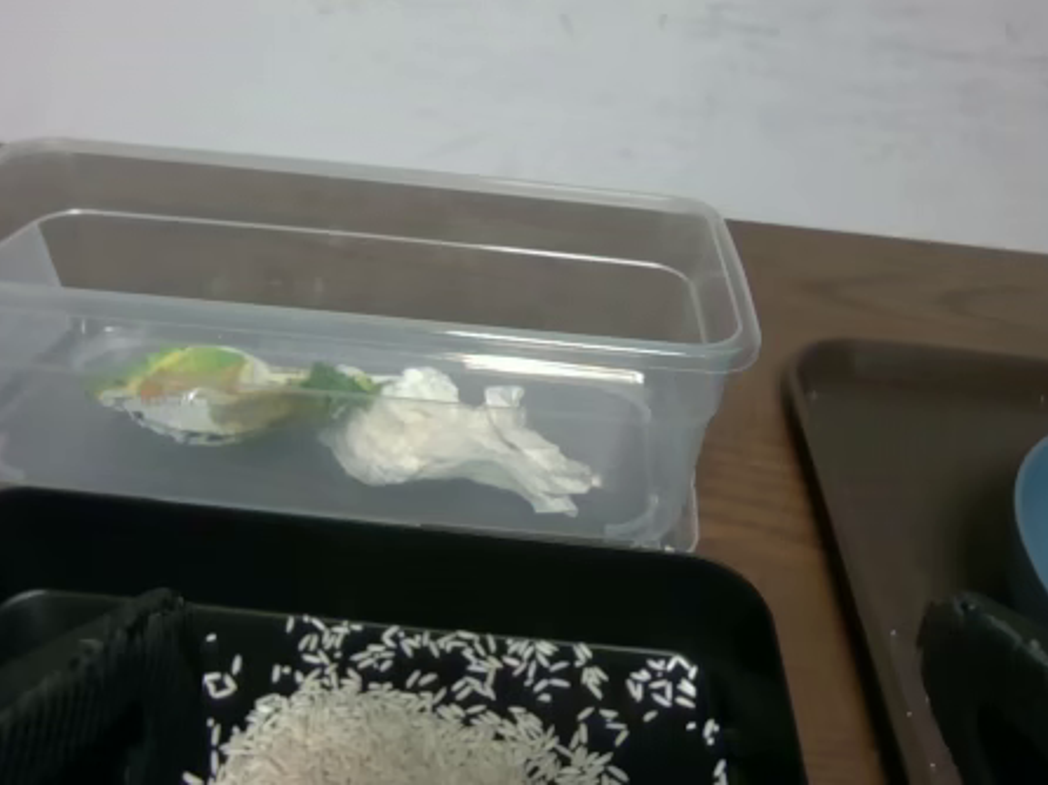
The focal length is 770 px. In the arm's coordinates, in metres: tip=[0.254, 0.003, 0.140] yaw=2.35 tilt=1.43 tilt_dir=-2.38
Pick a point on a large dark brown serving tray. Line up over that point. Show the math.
Large dark brown serving tray: pixel (922, 419)
Spot straight below the gripper: below the picture
Offset right in the picture ≈ 0.201 m
Offset up in the picture ≈ 0.247 m
Picture right, in the arm's axes = (cos(yaw), sin(yaw)) = (cos(2.35), sin(2.35)) = (-0.703, 0.711)
Picture up, in the arm's axes = (-sin(yaw), cos(yaw)) = (-0.711, -0.703)
Move = offset right * picture right + offset up * picture up = 0.201 * (-0.703, 0.711) + 0.247 * (-0.711, -0.703) = (-0.317, -0.031) m
New position = tip + move = (0.254, 0.003) + (-0.317, -0.031) = (-0.063, -0.028) m
Distance to move = sqrt((-0.317)^2 + (-0.031)^2) = 0.319 m
Lined up before the move (within 0.02 m)? 0.319 >= 0.02, so no
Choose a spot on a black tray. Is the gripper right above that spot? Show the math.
Black tray: pixel (24, 560)
Spot straight below the gripper: below the picture
Offset right in the picture ≈ -0.166 m
Offset up in the picture ≈ 0.114 m
Picture right, in the arm's axes = (cos(yaw), sin(yaw)) = (cos(2.35), sin(2.35)) = (-0.703, 0.711)
Picture up, in the arm's axes = (-sin(yaw), cos(yaw)) = (-0.711, -0.703)
Move = offset right * picture right + offset up * picture up = -0.166 * (-0.703, 0.711) + 0.114 * (-0.711, -0.703) = (0.036, -0.198) m
New position = tip + move = (0.254, 0.003) + (0.036, -0.198) = (0.290, -0.195) m
Distance to move = sqrt(0.036^2 + (-0.198)^2) = 0.201 m
Lined up (within 0.02 m)? 0.201 >= 0.02, so no
